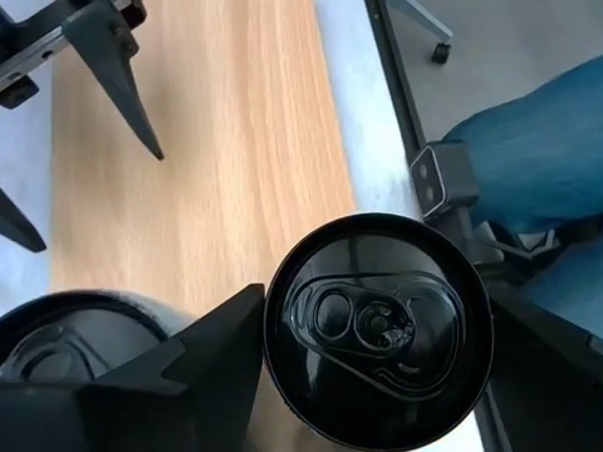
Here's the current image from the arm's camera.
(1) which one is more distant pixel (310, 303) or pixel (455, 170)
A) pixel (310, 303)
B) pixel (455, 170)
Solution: B)
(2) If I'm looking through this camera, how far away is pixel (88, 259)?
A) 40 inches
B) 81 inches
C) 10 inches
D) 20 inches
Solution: C)
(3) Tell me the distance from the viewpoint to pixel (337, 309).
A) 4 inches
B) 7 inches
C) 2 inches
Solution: A)
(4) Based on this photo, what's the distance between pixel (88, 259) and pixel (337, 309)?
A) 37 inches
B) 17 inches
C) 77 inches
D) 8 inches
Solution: D)
